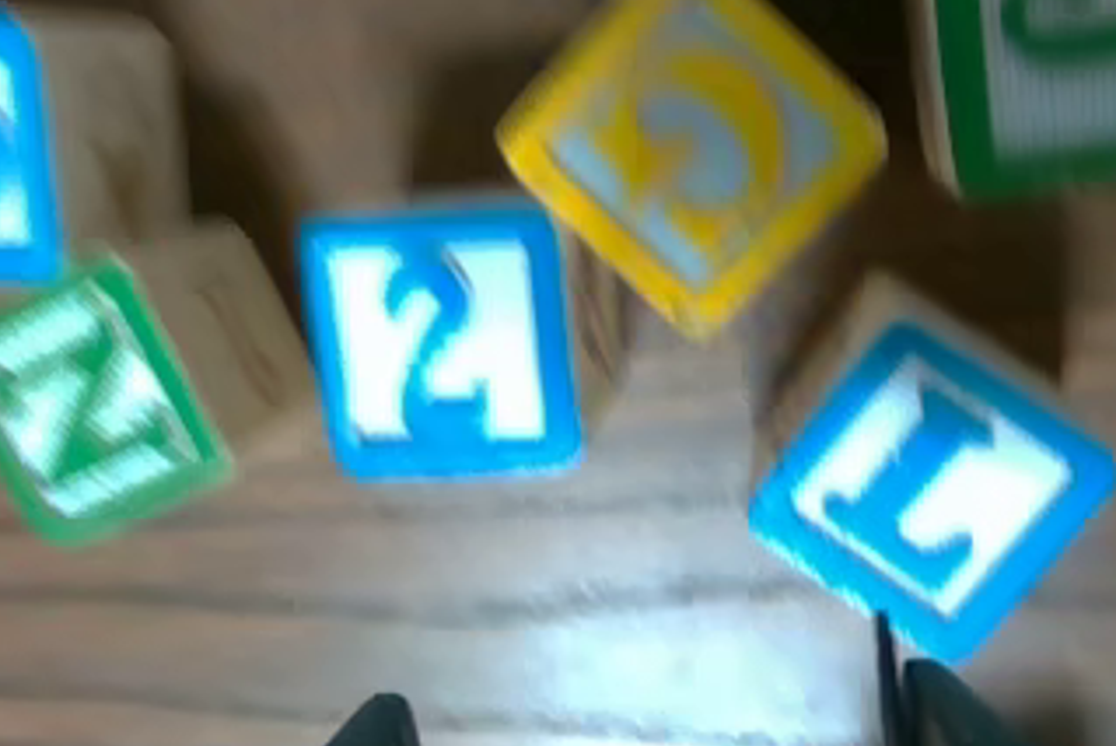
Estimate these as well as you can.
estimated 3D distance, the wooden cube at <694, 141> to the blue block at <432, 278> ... 3.3 cm
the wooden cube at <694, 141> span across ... 3.2 cm
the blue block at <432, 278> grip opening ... 2.9 cm
